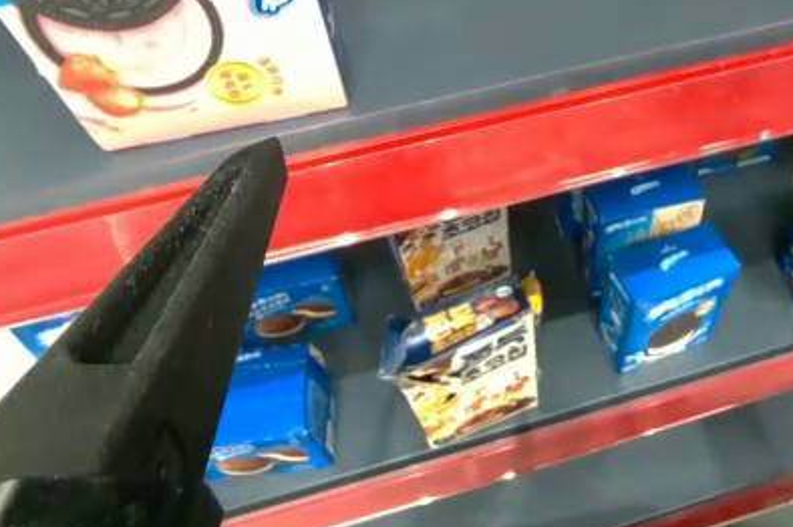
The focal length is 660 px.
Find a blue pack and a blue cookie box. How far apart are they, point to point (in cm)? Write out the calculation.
Blue pack: at (671, 278), depth ≈ 51.4 cm
Blue cookie box: at (624, 200), depth ≈ 55.5 cm
Offset across the image ≈ 6.8 cm
Depth offset = 55.5 − 51.4 = 4.1 cm
Straight-line distance = √(offset across the image² + depth offset²) = √(6.8² + 4.1²) = 7.9 cm
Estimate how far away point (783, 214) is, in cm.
69.5
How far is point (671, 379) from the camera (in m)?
0.590
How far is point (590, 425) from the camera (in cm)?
57.8
